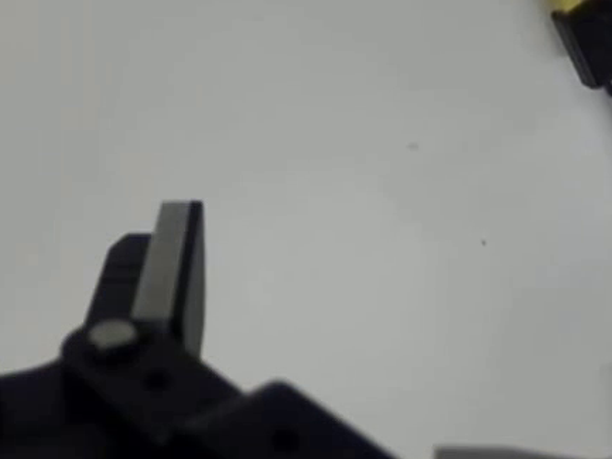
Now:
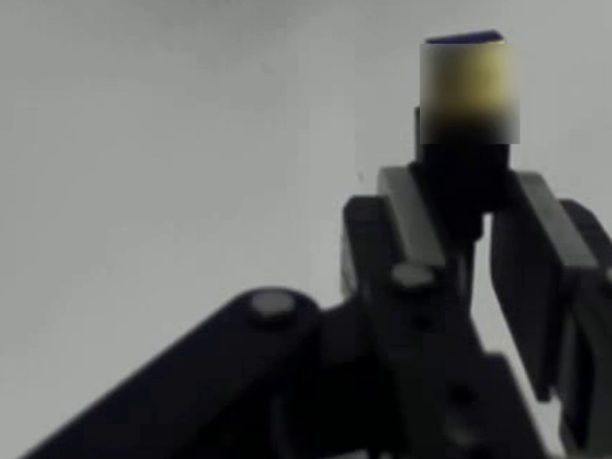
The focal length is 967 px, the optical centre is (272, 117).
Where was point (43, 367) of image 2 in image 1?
hidden
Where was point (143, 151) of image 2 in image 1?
[289, 212]
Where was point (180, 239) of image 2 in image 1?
[310, 288]
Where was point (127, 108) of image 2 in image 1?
[281, 174]
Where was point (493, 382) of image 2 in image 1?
on the gripper
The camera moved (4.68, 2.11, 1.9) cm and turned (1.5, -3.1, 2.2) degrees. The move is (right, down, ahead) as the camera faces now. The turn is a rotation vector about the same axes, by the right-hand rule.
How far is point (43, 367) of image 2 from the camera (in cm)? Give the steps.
In image 1: hidden, so can't triangulate
Estimated depth ≈ 24.8 cm
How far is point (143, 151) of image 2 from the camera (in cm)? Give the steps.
In image 1: (289, 212)
Lens distortion: small
Corrected for the turn = (289, 212) rotated by (-1.5, 3.1, -2.2) degrees = (346, 236)
Disparity in x = 346 - 143 = 203 px
Pixels from centre = 346 - 272 = 74 px
Depth = (focal length · move right - pixels from centre · move ahead) / disparity = (967 · 4.68 - 74 · 1.9) / 203 = (4525.56 - 140.6) / 203 = 4384.96 / 203 = 21.6 cm
